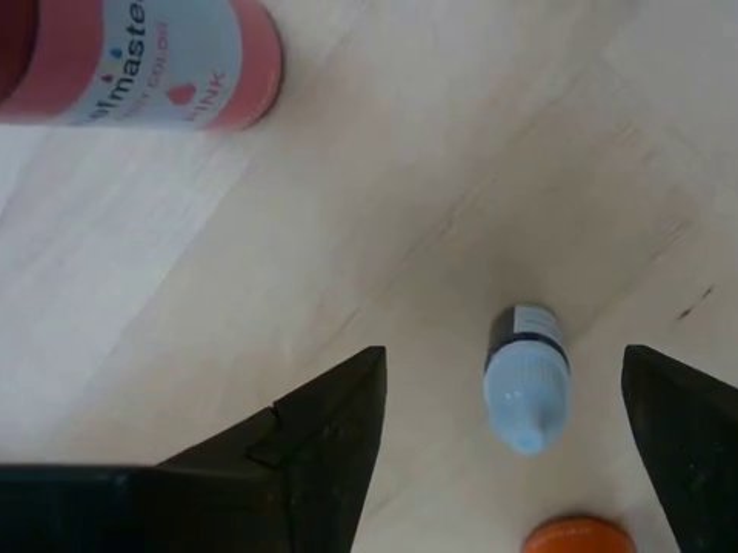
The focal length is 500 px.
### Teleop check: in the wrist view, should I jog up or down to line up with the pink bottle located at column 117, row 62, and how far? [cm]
A correction of 6.1 cm up.

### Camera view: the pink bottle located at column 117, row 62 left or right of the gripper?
Left for the pink bottle located at column 117, row 62.

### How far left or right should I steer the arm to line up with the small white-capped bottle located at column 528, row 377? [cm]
Should be 0.7 cm right.

